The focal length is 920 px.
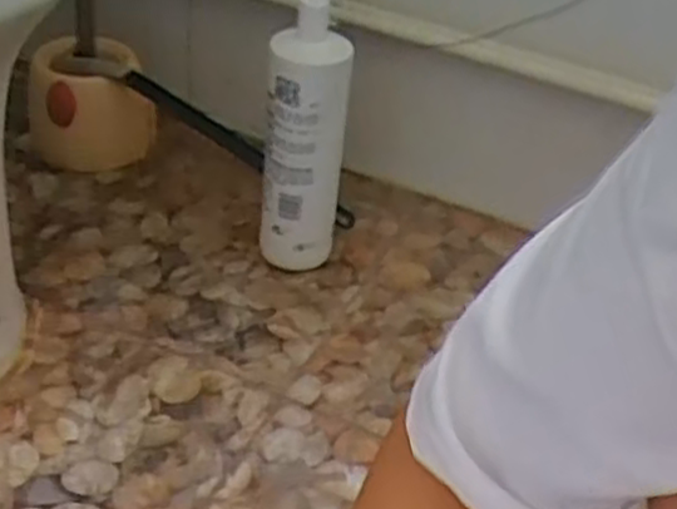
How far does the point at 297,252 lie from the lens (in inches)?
37.31

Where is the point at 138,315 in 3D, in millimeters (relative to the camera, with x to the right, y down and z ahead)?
(-193, 59, 880)

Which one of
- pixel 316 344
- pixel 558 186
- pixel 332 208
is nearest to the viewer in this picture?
pixel 316 344

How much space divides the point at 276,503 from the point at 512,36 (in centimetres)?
53.9

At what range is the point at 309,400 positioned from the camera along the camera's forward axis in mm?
812

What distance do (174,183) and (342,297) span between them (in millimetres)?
302

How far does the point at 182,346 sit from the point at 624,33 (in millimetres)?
645

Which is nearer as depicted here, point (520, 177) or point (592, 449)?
point (592, 449)

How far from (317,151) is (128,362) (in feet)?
0.863

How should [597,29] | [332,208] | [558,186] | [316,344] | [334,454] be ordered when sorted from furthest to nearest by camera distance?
1. [558,186]
2. [597,29]
3. [332,208]
4. [316,344]
5. [334,454]

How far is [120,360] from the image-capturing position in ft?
2.727

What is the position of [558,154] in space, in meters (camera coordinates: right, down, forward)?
(0.278, -0.126, 1.167)

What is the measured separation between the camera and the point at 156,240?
999 mm

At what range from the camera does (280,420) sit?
2.577 feet

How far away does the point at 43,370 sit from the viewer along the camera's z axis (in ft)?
2.649

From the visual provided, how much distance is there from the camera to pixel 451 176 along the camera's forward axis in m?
1.090

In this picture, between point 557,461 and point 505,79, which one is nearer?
point 557,461

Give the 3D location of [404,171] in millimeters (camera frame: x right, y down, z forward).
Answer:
(73, -93, 1026)

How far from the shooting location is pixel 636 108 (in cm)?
118.8

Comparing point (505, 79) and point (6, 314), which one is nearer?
point (6, 314)

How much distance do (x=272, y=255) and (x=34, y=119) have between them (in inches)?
11.87

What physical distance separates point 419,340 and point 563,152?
0.400m

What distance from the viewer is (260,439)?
0.769m
